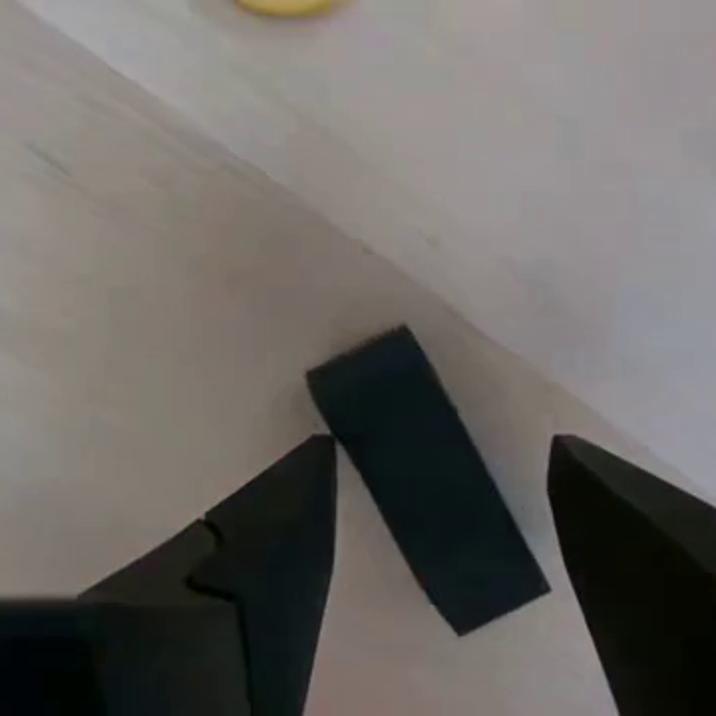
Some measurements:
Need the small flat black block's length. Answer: around 5.7 cm
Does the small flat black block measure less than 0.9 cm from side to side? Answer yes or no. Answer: no
